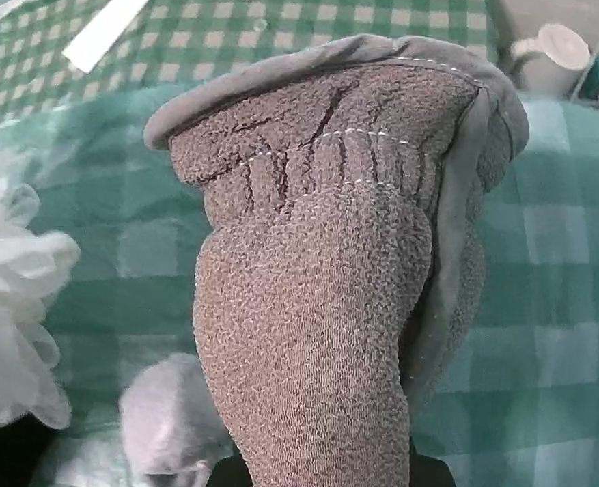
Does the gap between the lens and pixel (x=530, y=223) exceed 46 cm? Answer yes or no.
No.
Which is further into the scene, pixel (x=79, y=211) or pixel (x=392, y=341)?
Pixel (x=79, y=211).
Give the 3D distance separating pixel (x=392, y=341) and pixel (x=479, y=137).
4.8 cm.
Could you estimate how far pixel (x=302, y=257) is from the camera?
7.5 cm.
